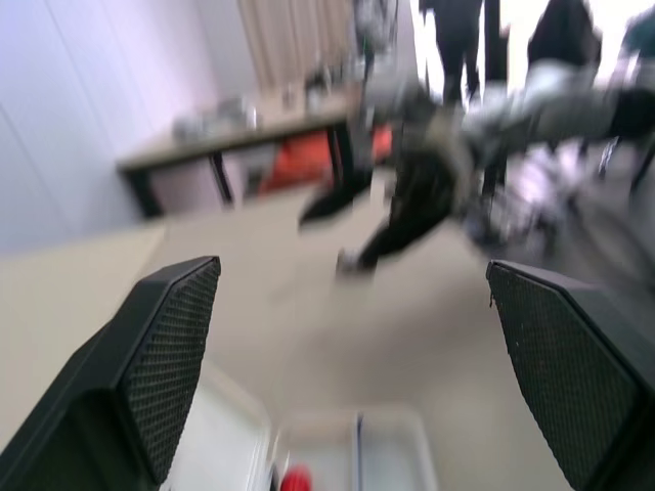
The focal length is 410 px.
the point at <613, 331> camera range - 0.063m
the point at <430, 189> z-depth - 0.286m
range offset the point at <552, 123> behind the point at <341, 451> - 0.099m
camera proximity the point at <203, 271> vs the point at <385, 252> - the point at <203, 271>
